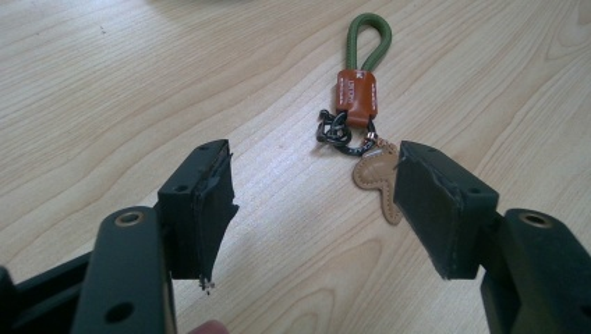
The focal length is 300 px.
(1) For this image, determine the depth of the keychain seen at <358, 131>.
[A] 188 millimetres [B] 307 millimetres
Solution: [A]
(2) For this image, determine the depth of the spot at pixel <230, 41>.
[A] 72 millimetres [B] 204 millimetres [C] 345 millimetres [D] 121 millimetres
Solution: [B]
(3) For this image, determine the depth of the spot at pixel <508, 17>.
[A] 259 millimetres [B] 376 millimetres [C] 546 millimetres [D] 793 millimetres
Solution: [A]
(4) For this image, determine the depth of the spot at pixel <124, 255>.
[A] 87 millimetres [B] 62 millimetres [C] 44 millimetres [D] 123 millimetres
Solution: [B]
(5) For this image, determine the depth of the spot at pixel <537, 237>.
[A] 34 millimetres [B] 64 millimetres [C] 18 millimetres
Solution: [B]
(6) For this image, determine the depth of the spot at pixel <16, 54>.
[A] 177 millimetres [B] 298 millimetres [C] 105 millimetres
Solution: [A]
